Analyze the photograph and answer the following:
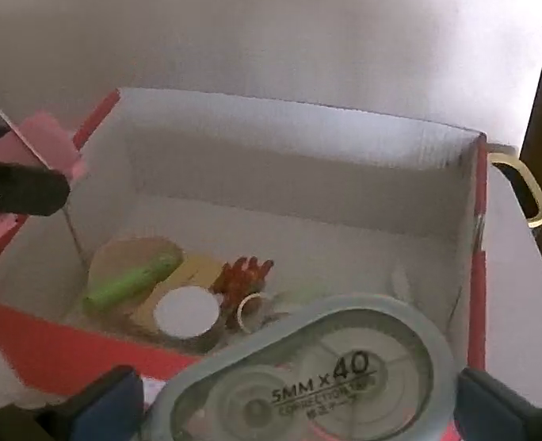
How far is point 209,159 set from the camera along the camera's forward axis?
46.4cm

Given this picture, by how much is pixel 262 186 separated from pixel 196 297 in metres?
0.152

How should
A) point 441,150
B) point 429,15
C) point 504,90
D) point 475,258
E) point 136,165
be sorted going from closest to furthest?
point 475,258, point 441,150, point 136,165, point 429,15, point 504,90

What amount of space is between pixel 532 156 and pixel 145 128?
1.619 metres

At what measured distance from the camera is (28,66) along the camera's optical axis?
4.092 feet

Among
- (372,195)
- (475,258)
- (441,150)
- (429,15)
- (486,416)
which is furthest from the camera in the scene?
(429,15)

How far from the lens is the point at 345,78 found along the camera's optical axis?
123.7 centimetres

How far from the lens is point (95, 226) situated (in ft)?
1.451

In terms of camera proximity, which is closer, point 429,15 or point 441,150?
point 441,150

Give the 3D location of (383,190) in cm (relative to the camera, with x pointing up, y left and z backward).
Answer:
(2.3, -8.5, -44.0)

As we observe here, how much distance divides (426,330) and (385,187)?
30.5 cm

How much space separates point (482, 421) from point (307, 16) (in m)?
1.124

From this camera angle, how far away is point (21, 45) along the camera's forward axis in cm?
121.2

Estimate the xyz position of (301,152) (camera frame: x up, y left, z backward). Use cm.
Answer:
(5.0, -2.2, -43.7)

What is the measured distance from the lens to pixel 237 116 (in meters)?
0.431

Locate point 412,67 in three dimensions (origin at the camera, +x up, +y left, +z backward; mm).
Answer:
(327, -298, -1202)

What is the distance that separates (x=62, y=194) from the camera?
0.223m

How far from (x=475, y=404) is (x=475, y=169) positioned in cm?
27.7

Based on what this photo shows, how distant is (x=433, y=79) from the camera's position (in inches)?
47.95

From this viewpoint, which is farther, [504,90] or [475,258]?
[504,90]

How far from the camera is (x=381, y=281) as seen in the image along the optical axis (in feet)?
1.406

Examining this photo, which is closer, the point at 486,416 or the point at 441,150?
the point at 486,416

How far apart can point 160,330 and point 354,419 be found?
0.211 m
